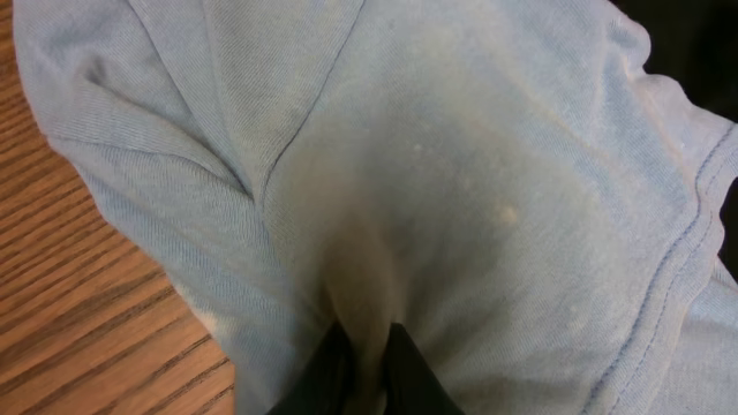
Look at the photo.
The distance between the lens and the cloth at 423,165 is 11 centimeters.
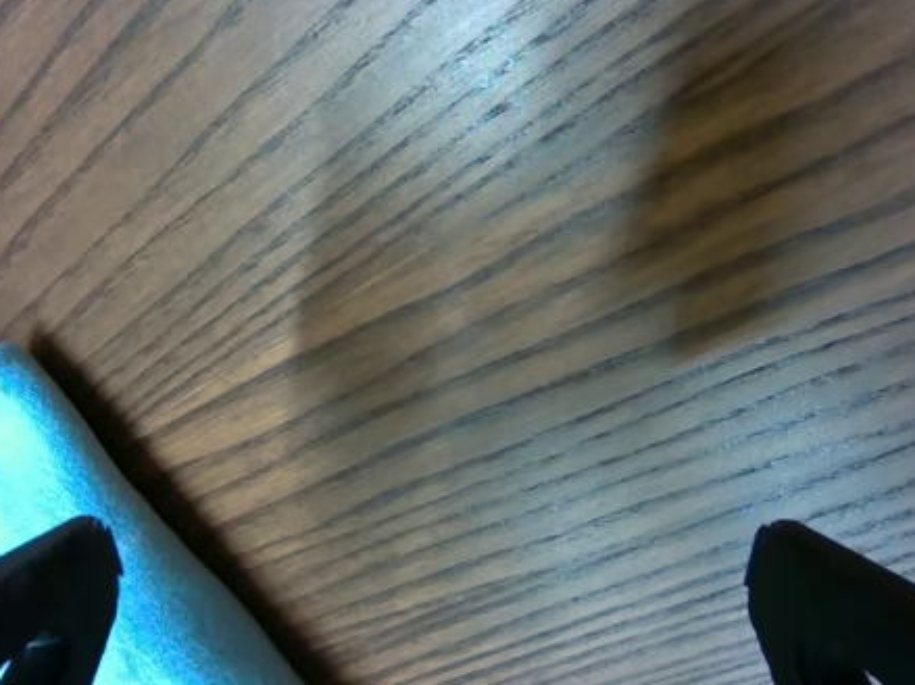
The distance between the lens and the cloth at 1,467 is 15 centimeters.
